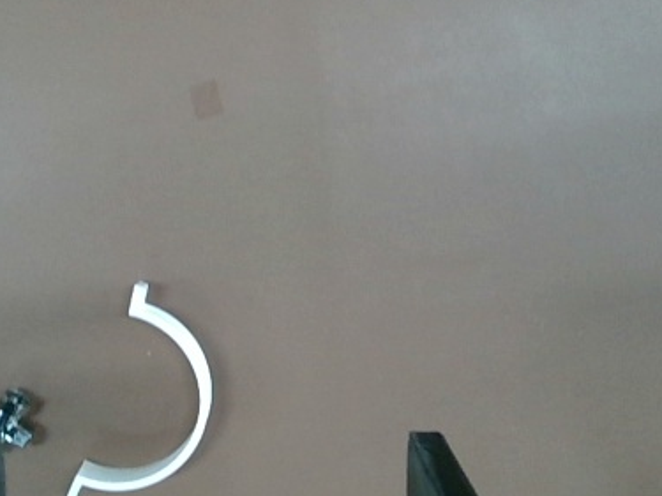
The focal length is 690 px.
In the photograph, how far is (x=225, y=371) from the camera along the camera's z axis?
592mm

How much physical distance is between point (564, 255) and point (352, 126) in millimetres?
208

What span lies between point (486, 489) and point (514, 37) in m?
0.38

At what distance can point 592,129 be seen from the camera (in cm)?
58.9

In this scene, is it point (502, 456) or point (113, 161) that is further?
point (502, 456)

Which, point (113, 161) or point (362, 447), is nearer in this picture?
point (113, 161)

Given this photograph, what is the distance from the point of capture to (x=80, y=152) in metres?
0.56

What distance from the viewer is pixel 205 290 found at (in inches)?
22.96

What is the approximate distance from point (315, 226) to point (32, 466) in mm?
326

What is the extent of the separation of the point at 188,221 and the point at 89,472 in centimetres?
23.2

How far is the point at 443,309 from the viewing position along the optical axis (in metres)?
0.60

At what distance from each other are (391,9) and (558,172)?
0.20 metres

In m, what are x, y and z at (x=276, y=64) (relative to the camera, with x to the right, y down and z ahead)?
(-0.046, -0.155, 0.565)

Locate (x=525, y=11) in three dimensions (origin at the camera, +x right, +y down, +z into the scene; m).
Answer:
(0.160, -0.197, 0.574)

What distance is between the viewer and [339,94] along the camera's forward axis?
1.875ft

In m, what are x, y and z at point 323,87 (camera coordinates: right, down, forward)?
(-0.007, -0.135, 0.570)

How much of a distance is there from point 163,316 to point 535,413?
0.33m

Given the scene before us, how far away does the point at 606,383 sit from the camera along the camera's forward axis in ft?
2.02

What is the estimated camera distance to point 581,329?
0.61 meters

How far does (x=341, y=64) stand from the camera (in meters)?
0.57

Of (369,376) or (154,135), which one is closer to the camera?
(154,135)
